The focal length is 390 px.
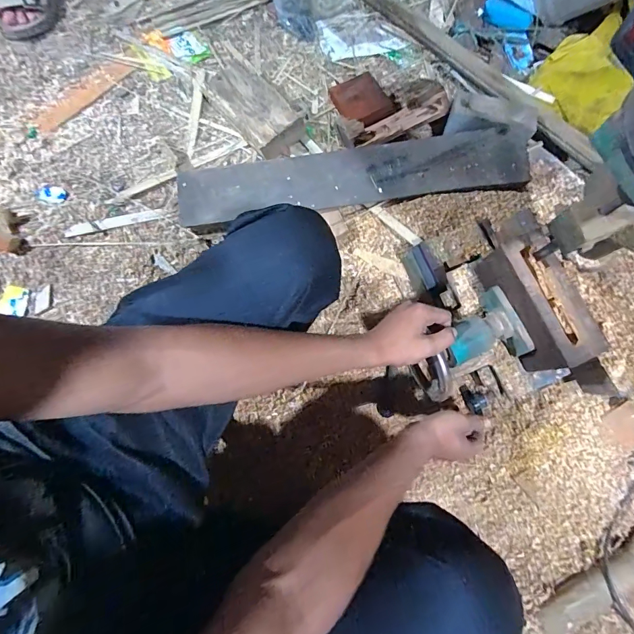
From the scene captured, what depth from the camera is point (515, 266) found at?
0.492m

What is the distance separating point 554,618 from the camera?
2.216 ft

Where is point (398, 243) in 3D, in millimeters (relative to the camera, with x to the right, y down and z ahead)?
(171, -152, 775)

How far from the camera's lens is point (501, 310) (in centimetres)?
55.3

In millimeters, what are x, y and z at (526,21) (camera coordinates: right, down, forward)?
(536, -757, 873)

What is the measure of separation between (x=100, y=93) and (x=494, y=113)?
37.03 inches

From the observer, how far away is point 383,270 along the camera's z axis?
78.7 centimetres

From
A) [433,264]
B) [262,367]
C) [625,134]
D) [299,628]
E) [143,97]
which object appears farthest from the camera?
[143,97]

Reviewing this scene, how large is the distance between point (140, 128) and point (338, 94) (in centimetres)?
48.5

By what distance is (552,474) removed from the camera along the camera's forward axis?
657 mm

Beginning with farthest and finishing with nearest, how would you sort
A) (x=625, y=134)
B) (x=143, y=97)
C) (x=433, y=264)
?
(x=143, y=97) > (x=433, y=264) > (x=625, y=134)

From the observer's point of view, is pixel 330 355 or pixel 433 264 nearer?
pixel 330 355

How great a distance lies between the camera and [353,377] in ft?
2.513

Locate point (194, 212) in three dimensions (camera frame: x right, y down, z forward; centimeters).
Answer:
(-25.5, -22.9, 85.1)

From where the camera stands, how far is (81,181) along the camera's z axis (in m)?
0.929

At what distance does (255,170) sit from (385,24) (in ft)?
1.812

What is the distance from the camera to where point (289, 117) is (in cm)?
82.7

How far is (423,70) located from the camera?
90.3cm

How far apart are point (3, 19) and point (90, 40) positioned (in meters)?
0.217

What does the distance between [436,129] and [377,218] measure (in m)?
0.234

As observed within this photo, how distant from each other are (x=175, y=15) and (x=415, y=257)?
0.950 m

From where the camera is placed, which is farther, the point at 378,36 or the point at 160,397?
the point at 378,36
